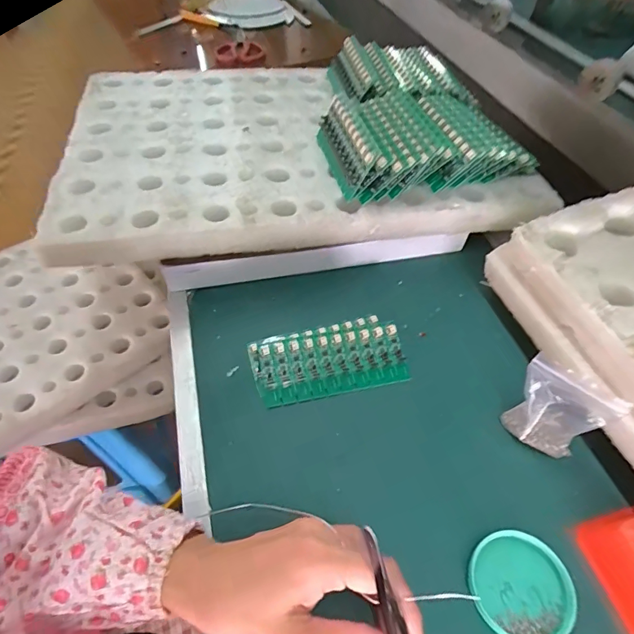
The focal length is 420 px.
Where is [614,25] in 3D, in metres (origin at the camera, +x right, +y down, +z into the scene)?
(0.669, -0.657, 0.948)

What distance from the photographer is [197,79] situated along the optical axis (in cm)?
56.2

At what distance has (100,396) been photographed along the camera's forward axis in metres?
0.599

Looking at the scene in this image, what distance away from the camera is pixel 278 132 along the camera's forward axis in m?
0.523

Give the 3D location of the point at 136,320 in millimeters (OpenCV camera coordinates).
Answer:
(-278, 6, 647)

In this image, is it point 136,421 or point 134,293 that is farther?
point 134,293

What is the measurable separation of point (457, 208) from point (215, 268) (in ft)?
0.867

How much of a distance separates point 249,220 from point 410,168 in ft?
0.566

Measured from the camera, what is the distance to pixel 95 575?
236 mm

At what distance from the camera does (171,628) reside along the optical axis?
1.252 ft

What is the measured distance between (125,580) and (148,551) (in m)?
0.017

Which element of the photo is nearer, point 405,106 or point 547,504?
point 547,504

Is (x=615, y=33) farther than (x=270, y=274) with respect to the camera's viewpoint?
Yes

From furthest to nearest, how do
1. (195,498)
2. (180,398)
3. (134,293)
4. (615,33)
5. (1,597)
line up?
(615,33) > (134,293) > (180,398) > (195,498) > (1,597)

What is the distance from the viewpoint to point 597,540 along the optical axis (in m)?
0.295

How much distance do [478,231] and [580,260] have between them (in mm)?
122

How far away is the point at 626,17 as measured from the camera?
0.937 metres

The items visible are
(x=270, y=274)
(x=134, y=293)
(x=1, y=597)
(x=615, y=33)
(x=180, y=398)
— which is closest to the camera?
(x=1, y=597)

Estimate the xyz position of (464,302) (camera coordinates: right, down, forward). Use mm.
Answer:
(162, -16, 463)

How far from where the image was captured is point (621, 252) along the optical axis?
0.364 metres

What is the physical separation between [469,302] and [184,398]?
12.29 inches

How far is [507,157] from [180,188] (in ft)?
1.177

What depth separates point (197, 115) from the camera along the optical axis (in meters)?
0.527
